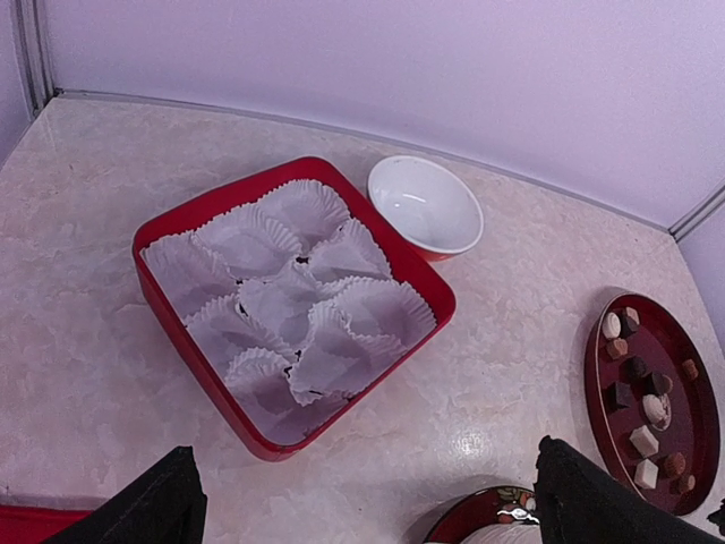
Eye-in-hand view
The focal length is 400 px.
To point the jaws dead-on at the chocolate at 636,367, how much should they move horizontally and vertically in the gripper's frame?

12.8 in to the right and 7.4 in down.

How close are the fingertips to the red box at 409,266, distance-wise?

9.5 in.

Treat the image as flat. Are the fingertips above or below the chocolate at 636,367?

Below.

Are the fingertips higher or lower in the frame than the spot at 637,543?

Higher.

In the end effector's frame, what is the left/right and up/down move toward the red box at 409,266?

1.5 in to the right and 2.1 in down.

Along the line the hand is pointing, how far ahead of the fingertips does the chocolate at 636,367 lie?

9.4 in.

